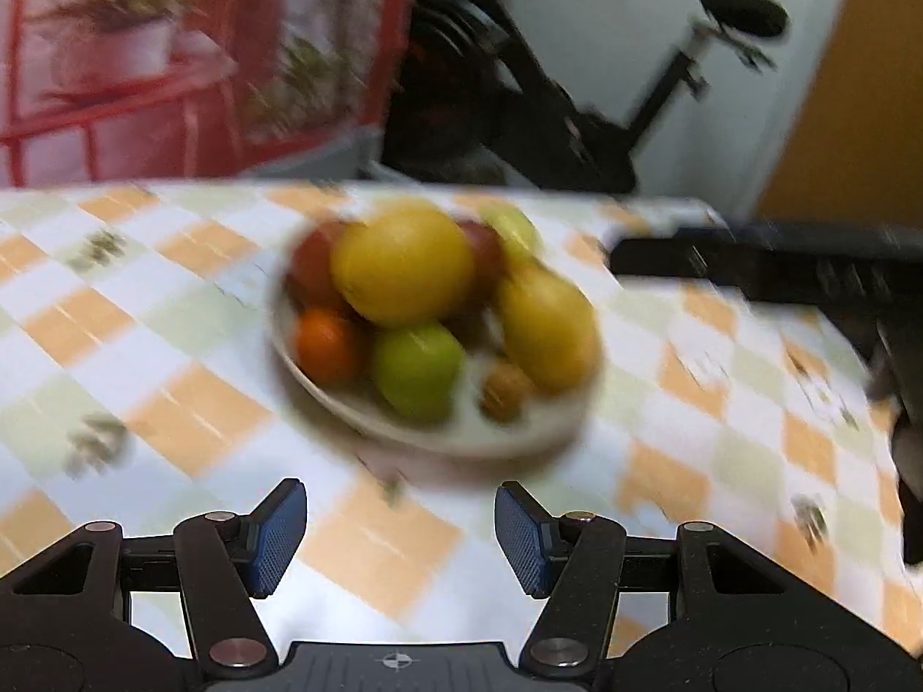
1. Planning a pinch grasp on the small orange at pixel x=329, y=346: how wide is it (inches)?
1.4
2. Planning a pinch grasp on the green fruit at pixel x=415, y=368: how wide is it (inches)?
1.7
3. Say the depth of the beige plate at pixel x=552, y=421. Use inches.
10.8
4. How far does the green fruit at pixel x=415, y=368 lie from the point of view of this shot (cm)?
25.0
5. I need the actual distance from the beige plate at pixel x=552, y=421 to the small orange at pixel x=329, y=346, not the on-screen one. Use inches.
4.7
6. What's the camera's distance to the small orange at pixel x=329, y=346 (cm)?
26.5
